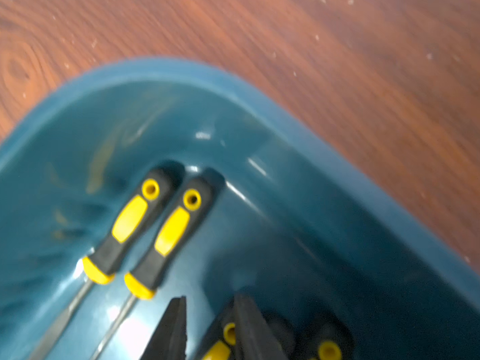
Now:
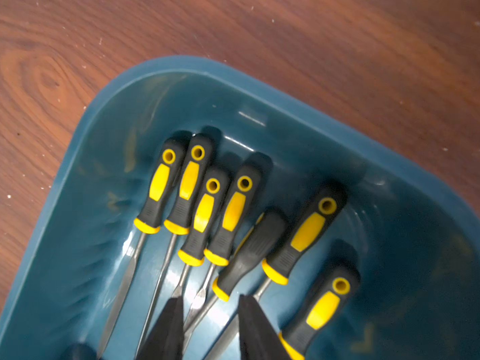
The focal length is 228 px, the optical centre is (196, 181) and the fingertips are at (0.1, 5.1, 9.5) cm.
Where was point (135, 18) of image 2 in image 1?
[141, 30]
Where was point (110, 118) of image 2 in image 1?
[79, 119]
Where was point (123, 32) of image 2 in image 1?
[123, 40]
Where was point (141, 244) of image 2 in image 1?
[82, 293]
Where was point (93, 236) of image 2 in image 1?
[18, 267]
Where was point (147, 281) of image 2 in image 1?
[79, 345]
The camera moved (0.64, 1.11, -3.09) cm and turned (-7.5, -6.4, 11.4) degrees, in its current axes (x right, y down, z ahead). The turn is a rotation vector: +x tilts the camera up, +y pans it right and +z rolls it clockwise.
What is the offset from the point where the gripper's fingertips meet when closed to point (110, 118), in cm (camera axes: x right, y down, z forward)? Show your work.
Same point in image 1: (79, 119)
Lens distortion: small
With the camera's turn undone = (79, 119) rotated by (7.5, 6.4, -11.4) degrees = (93, 112)
Parallax in x = 93 - 110 = -17 px
Pixels from centre = 93 - 196 = -103 px
Depth = (focal length * move right - pixels from centre * move ahead) / parallax = (228 * 0.64 - (-103) * (-3.09)) / (-17) = (145.92 - 318.27) / (-17) = -172.35 / (-17) = 10.1 cm
Right of the camera: about -3.8 cm
Down from the camera: about -2.6 cm
From the fingertips = (right, down, depth) - fingertips = (-3.8, -2.6, 10.1) - (0.1, 5.1, 9.5) = (-3.9, -7.7, 0.6) cm
Between the fingers? no
